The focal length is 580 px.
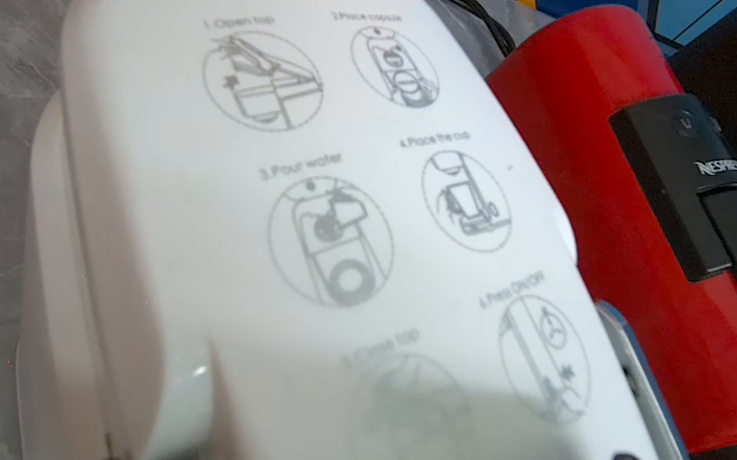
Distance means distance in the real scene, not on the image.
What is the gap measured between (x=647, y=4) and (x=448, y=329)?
0.68m

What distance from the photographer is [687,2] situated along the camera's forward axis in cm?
64.6

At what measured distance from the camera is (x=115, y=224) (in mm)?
94

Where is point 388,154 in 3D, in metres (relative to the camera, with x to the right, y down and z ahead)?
(0.004, -0.015, 0.116)

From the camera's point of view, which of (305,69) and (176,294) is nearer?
(176,294)

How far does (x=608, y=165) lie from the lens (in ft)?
0.81

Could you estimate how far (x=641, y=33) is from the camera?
10.68 inches

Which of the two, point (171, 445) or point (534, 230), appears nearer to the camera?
point (171, 445)

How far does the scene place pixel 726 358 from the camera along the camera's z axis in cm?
21.7

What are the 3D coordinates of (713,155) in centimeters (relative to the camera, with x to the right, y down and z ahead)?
(14.2, -3.0, 23.8)

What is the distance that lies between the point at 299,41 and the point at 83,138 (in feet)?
0.15

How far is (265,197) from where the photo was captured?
0.10 m

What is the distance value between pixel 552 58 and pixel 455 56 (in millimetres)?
154

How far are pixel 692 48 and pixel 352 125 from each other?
37.4 centimetres

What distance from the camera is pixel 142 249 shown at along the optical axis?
0.09m

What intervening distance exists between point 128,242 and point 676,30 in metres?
0.76

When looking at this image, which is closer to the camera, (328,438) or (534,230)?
(328,438)

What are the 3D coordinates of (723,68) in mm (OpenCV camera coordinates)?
(229, -99, 367)

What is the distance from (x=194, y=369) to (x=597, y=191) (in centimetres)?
20.7

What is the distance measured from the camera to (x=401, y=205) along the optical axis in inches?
4.36

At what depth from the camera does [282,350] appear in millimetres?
92
